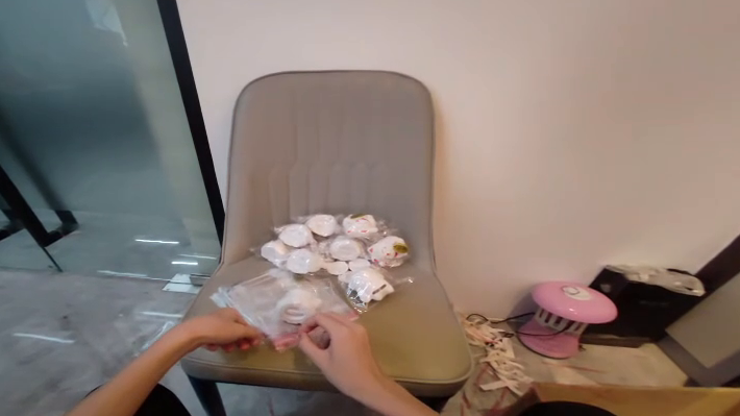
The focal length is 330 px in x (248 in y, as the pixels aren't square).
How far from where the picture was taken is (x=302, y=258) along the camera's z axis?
2.018 feet

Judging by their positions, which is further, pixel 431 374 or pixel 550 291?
pixel 550 291

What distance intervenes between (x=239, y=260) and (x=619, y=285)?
1.00 m

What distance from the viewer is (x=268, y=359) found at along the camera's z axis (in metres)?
0.45

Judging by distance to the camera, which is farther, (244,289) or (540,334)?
(540,334)

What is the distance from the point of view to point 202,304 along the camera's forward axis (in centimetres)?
52.8

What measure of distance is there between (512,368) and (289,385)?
76.7cm

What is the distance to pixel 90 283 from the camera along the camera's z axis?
1119 millimetres

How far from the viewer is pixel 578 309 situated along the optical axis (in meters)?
0.95

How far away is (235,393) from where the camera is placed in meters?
0.78

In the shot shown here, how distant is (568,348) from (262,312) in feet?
3.20

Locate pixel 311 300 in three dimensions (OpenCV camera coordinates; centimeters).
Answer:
(-9.6, 20.3, 52.3)

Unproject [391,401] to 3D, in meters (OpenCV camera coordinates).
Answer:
(0.021, 0.265, 0.331)

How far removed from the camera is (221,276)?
622 millimetres

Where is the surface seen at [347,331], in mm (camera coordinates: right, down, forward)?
(-27, 197, 382)

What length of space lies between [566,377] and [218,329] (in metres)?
1.08

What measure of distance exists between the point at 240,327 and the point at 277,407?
0.60 metres

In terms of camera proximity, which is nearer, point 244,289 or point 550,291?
point 244,289

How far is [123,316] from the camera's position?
97.6 centimetres

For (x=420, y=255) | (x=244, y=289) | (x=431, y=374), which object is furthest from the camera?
(x=420, y=255)

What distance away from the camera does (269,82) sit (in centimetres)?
62.9

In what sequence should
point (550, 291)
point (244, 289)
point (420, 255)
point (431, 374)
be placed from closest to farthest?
point (431, 374)
point (244, 289)
point (420, 255)
point (550, 291)

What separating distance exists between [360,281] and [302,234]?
164mm
